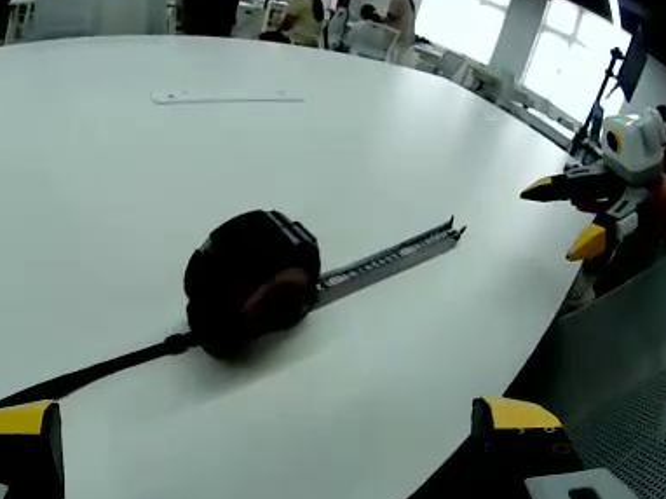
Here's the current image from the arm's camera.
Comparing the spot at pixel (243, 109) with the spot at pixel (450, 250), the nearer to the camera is the spot at pixel (450, 250).
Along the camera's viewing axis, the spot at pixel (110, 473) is 14.3 cm out.
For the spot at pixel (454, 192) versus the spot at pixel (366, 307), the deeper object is the spot at pixel (454, 192).
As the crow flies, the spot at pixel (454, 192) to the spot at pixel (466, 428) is 39.6 cm.
